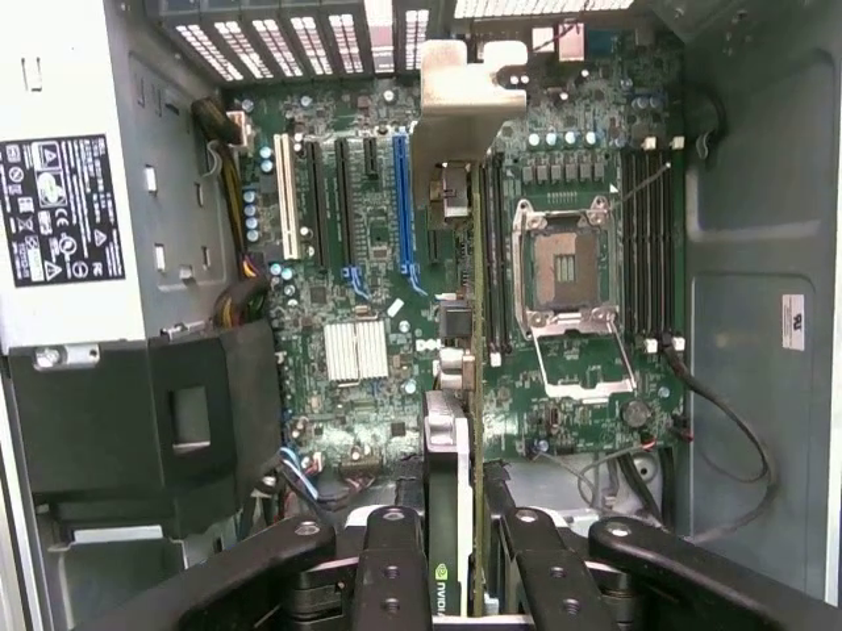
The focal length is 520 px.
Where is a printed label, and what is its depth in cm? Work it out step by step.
Position in the image: (57, 189)
Edges: (52, 140), (66, 282)
Span in pixels = sqrt((66 - 52)^2 + (282 - 140)^2) = 143 px
Physical span: about 6.3 cm
Distance = focal length * physical span / span in pixels = 520 * 6.3 / 143 = 22.9 cm
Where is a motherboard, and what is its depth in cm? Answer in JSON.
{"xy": [580, 180], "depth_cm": 37.1}
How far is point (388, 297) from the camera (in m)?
0.379
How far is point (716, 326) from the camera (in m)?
0.352
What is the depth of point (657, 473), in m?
0.417
